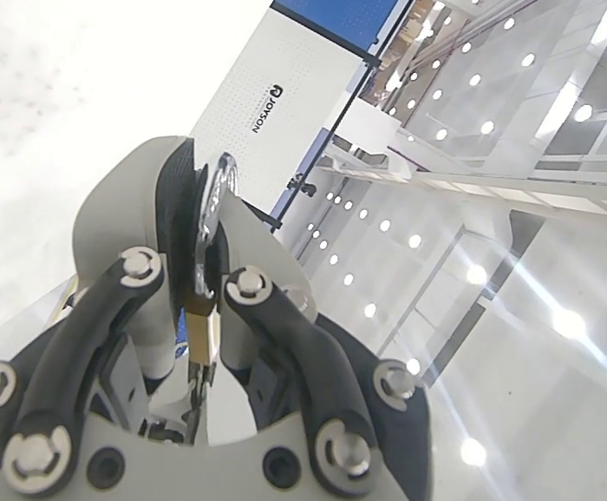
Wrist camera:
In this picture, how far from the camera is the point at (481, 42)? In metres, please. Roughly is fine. 10.6
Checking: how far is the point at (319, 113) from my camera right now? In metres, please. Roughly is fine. 3.0
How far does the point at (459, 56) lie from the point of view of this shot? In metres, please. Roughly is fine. 11.1
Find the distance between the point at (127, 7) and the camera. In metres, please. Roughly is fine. 0.2
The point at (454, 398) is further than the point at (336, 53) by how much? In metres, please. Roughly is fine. 6.3
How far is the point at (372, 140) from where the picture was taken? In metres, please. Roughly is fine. 10.7
